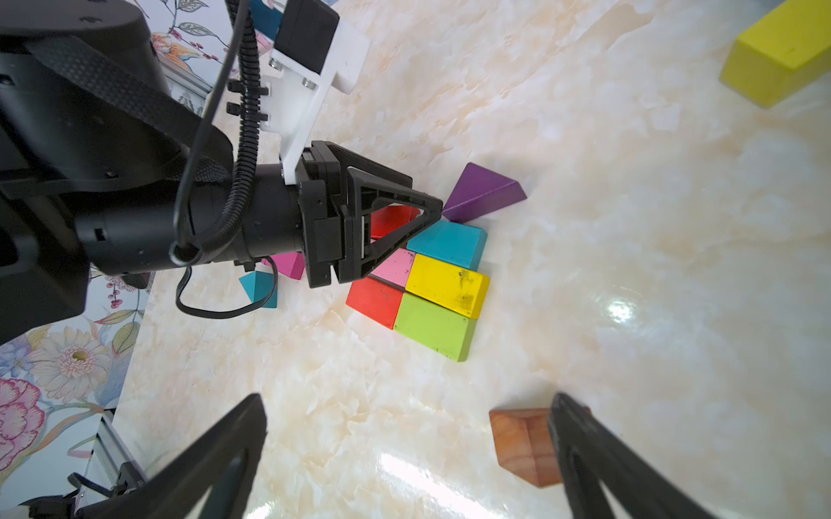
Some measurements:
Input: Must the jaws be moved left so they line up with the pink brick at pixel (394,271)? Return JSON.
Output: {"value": true}
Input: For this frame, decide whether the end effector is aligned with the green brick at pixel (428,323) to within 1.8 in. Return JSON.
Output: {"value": false}
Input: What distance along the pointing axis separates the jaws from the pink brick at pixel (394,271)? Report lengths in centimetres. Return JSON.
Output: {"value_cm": 15.3}
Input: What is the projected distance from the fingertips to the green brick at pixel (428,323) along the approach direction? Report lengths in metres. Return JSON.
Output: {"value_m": 0.112}
